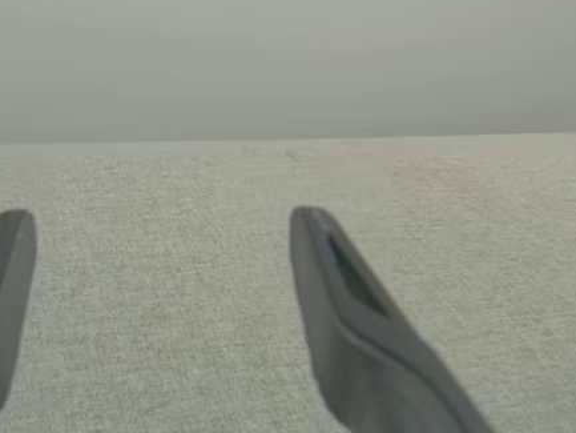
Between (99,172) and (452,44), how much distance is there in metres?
0.47

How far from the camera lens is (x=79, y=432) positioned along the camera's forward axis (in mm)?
211

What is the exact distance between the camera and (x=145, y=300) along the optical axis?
0.885 feet

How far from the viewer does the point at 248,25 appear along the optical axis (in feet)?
1.99

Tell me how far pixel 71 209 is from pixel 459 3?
0.49m

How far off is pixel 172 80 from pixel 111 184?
29.6 cm

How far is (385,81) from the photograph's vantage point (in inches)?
27.63

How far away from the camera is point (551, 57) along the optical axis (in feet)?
2.48

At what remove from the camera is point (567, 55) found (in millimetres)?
761

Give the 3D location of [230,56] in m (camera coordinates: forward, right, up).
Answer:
(0.621, -0.053, 0.154)

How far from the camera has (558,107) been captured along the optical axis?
2.647 ft

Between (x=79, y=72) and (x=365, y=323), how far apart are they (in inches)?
21.59

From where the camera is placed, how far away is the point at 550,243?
0.39 metres

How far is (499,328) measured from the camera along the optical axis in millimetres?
314

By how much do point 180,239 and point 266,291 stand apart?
50 mm

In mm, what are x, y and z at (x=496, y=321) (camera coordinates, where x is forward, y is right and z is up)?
(319, 91, -46)

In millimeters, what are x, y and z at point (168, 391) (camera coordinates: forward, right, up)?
(235, -43, -63)
